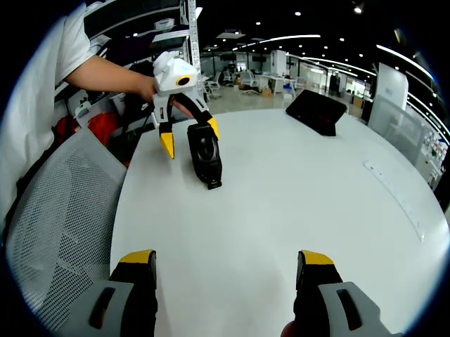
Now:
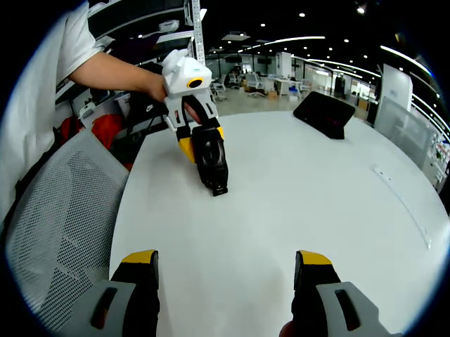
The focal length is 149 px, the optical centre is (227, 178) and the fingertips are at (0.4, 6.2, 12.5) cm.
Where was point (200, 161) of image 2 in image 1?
[196, 157]
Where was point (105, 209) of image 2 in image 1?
[105, 206]
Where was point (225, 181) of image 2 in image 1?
[219, 176]
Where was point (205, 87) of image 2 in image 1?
[193, 85]
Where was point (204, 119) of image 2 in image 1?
[199, 116]
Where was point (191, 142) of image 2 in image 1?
[187, 139]
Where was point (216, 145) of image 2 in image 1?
[210, 142]
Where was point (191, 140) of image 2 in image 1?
[187, 137]
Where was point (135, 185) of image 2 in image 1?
[133, 182]
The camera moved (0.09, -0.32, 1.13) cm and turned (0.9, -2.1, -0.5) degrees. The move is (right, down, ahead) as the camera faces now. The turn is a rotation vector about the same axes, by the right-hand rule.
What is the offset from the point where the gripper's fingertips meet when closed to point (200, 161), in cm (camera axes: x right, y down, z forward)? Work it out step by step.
Match in image 1: (196, 157)
Lens distortion: small
Without the rotation = (196, 157) rotated by (-0.9, 2.1, 0.5) degrees = (202, 159)
Shift in x = 202 - 200 = 2 px, too small to triangulate
Estimated depth ~ 22.9 cm
Right of the camera = (x - centre x) * depth / focal length = (200 - 227) * 22.9 / 149 = -4.1 cm
Down from the camera = (y - centre y) * depth / focal length = (161 - 178) * 22.9 / 149 = -2.6 cm
Offset = (right, down, depth) - fingertips = (-4.1, -2.6, 22.9) - (0.4, 6.2, 12.5) = (-4.5, -8.8, 10.4) cm
Between the fingers? no
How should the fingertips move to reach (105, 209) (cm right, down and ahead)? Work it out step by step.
Match in image 1: (105, 206)
Lens distortion: too large to triangulate
Estimated depth ~ 21.4 cm
Right of the camera ~ -23.5 cm
Down from the camera ~ 6.0 cm
Offset = (right, down, depth) - fingertips = (-23.5, 6.0, 21.4) - (0.4, 6.2, 12.5) = (-23.9, -0.2, 8.9) cm
Between the fingers? no
